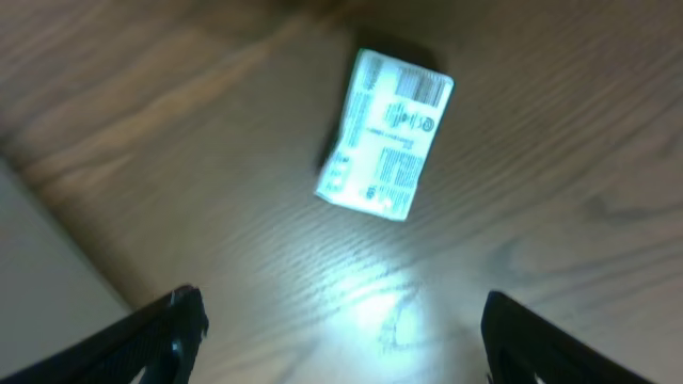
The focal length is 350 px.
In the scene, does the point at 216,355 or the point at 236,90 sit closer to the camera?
the point at 236,90

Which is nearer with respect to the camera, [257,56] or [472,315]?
[257,56]

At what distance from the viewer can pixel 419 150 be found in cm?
19.5

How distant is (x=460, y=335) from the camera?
10.15 inches

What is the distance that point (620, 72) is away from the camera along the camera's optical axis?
20.9 cm

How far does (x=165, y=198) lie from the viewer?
0.765 ft

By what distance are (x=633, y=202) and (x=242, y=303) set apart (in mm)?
279

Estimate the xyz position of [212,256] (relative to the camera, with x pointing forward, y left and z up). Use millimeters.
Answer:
(244, 88, -47)

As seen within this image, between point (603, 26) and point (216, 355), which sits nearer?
point (603, 26)

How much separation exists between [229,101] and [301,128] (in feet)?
0.156

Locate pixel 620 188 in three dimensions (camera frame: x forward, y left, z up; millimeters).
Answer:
(227, -187, 1)

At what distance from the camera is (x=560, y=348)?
0.063 meters

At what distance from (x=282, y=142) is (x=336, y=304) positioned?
123 mm

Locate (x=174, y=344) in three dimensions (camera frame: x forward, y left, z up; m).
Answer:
(0.081, 0.039, -0.036)

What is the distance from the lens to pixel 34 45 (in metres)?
0.209

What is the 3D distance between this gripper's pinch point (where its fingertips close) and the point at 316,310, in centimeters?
16.8

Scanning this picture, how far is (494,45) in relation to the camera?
0.675 ft

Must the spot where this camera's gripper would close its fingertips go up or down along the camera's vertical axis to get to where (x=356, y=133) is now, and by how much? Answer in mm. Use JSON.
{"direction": "up", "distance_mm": 66}

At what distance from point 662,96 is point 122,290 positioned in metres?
0.384

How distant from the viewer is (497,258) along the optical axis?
241 millimetres

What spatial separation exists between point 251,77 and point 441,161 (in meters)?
0.131

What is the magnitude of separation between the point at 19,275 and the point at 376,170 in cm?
26.6

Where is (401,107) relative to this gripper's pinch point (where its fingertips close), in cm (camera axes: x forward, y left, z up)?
(9.3, -3.5, 8.0)

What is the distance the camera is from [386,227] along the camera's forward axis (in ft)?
0.776

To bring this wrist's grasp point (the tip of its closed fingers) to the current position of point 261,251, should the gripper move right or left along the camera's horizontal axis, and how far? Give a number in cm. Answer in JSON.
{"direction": "left", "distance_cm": 5.3}
